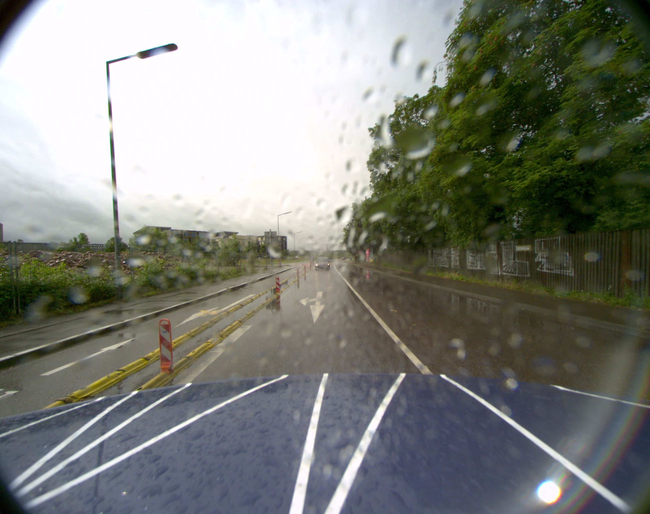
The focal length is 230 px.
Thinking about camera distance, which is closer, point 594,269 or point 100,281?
point 594,269

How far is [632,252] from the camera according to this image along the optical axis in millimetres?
6120

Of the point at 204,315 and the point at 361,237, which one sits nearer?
the point at 204,315

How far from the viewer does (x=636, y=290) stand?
19.8 ft

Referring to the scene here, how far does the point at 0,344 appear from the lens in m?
4.64

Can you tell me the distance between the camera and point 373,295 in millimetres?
9835

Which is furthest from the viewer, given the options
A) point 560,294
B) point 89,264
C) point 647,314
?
point 89,264

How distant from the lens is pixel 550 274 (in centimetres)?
819

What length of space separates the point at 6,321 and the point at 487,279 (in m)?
16.6

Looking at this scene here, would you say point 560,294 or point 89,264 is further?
point 89,264

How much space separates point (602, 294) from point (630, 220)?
108 feet

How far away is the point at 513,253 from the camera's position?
9.65 metres

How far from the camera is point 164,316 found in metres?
7.04

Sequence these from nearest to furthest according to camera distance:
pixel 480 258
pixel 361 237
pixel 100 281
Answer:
pixel 100 281 < pixel 480 258 < pixel 361 237

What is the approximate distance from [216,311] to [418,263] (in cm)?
1670

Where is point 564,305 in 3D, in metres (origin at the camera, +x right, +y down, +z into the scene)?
(7.42, 1.42, 7.10)

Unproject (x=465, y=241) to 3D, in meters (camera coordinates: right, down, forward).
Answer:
(6.99, -0.93, 11.48)

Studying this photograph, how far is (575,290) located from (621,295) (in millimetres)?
1095

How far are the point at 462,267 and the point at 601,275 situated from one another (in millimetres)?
6535

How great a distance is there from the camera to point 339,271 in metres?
25.2

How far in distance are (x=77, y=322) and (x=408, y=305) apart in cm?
969

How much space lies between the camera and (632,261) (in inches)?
242

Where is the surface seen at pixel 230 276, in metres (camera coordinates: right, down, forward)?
(-7.39, 1.33, 17.54)
